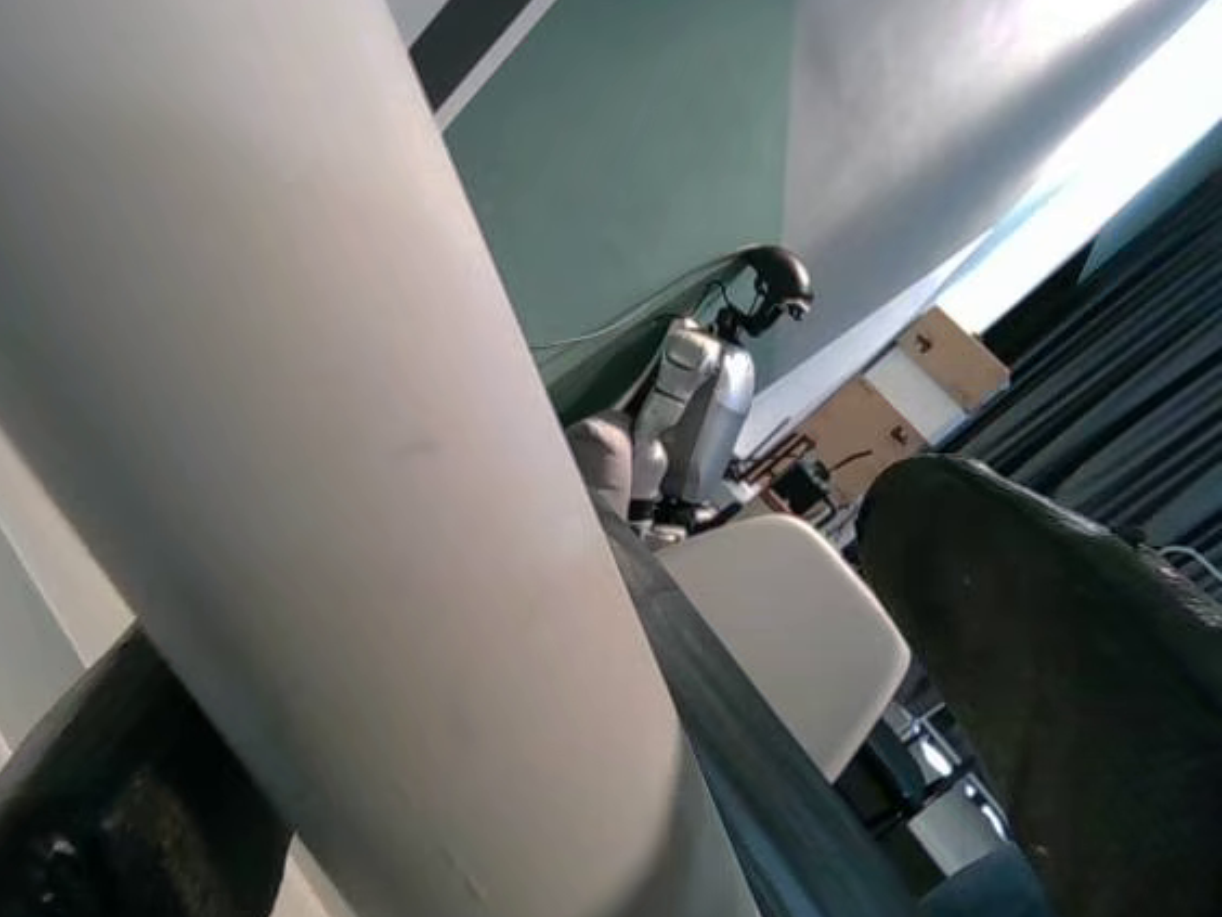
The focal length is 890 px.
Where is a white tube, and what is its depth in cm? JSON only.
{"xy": [141, 155], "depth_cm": 4.8}
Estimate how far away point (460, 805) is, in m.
0.060
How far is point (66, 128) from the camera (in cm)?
4.6
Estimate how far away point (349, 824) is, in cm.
6.2
